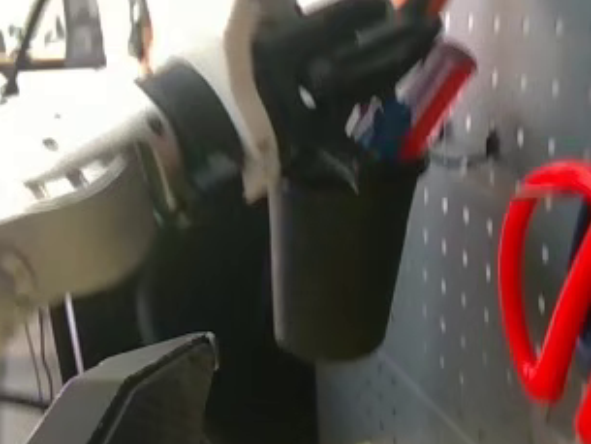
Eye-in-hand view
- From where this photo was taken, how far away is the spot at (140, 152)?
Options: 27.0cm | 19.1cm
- 27.0cm
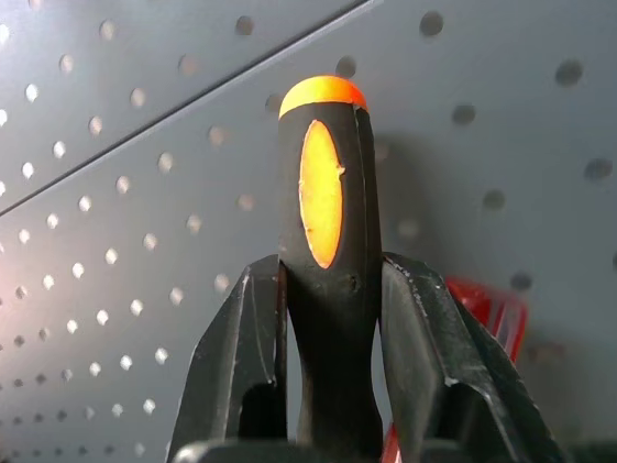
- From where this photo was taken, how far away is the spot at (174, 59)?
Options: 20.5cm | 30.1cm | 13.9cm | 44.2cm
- 13.9cm
